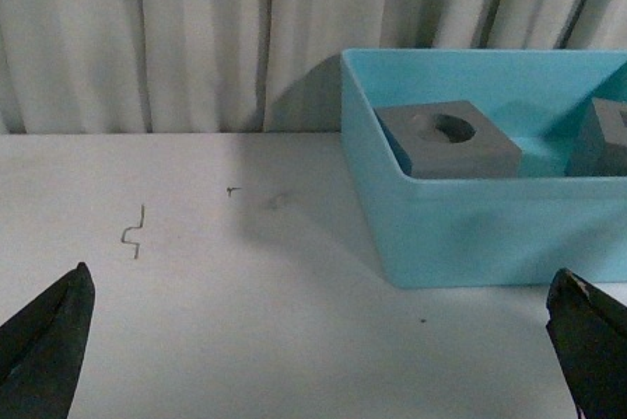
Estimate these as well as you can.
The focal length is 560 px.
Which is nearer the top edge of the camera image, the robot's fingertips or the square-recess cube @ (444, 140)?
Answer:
the square-recess cube @ (444, 140)
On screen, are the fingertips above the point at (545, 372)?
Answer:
yes
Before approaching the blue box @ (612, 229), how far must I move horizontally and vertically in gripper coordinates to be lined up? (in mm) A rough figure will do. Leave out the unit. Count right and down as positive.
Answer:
238, 167
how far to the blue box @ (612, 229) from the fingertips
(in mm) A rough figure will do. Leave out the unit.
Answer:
372
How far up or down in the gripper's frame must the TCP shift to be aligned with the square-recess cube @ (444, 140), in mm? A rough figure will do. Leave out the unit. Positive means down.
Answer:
148
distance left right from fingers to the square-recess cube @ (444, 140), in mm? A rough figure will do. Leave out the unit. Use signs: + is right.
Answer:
144
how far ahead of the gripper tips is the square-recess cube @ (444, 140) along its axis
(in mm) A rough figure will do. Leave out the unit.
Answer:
325
